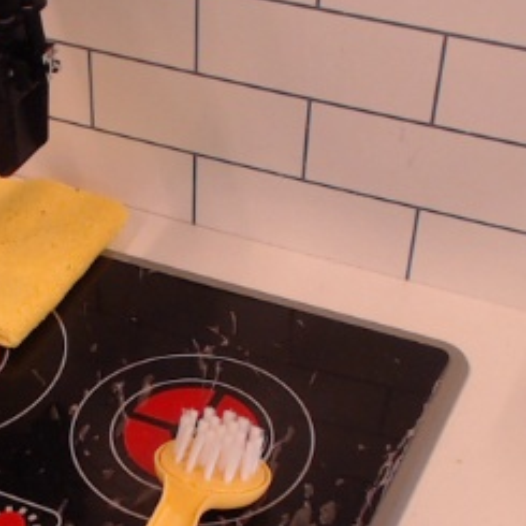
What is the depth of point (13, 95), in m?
0.46
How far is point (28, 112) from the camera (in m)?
0.48
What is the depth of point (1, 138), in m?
0.47
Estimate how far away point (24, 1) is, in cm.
44.2
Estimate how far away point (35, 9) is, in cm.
44.0
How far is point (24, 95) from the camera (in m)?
0.46
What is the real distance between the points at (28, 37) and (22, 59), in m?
0.008
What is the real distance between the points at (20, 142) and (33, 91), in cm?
2.2
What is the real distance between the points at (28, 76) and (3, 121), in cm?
1.9
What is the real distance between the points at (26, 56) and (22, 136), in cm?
3.8
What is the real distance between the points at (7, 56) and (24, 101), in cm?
3.1
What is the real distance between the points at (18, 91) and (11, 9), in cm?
3.0
